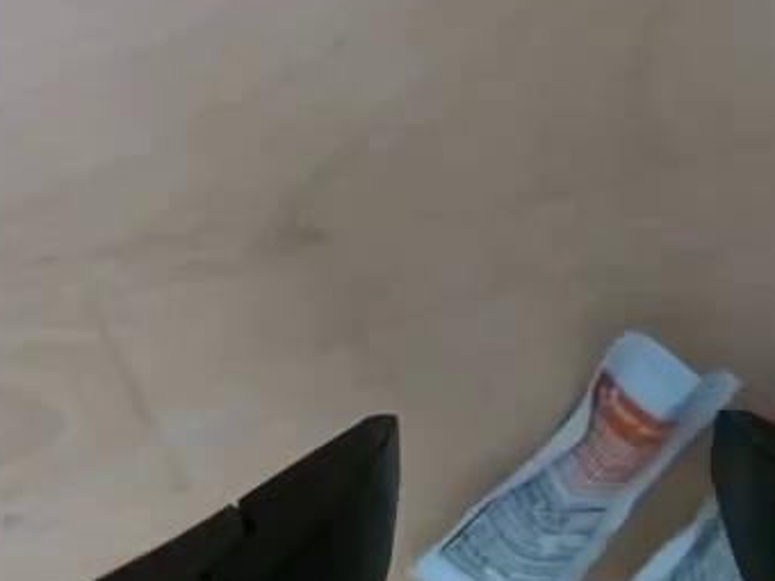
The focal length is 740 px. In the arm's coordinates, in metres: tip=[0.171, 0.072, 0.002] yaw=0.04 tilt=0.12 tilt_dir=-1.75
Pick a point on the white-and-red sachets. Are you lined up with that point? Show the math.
White-and-red sachets: pixel (552, 504)
Where the gripper would land: (549, 401)
Error right in the picture ≈ 0.001 m
Error up in the picture ≈ -0.021 m
Picture right, in the arm's axes = (cos(yaw), sin(yaw)) = (cos(0.04), sin(0.04)) = (0.999, 0.040)
Picture up, in the arm's axes = (-sin(yaw), cos(yaw)) = (-0.040, 0.999)
Move = error right × picture right + error up × picture up = 0.001 × (0.999, 0.040) + (-0.021) × (-0.040, 0.999) = (0.002, -0.021) m
New position = tip + move = (0.171, 0.072) + (0.002, -0.021) = (0.173, 0.051) m
Length of the move = √(0.002² + (-0.021)²) = 0.021 m
Lined up (within 0.02 m)? 0.021 ≥ 0.02, so no
